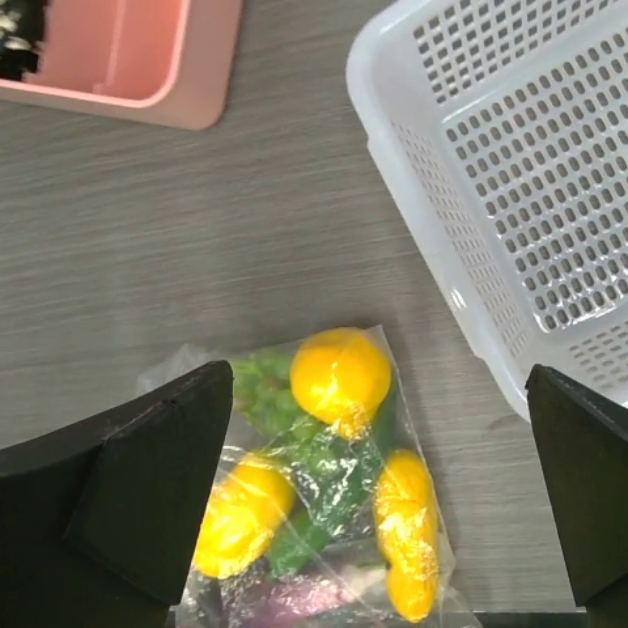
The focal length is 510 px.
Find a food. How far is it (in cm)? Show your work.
Pixel: (403, 497)
Edge pixels: (377, 540), (435, 532)
Apparent size = √((435 - 377)² + (540 - 532)²) = 59 px
Physical size ≈ 4.2 cm
Distance from the camera = focal length · physical size / apparent size = 510 · 4.2 / 59 = 36.3 cm
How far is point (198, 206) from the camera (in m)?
0.431
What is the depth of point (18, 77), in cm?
37.8
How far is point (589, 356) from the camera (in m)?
0.336
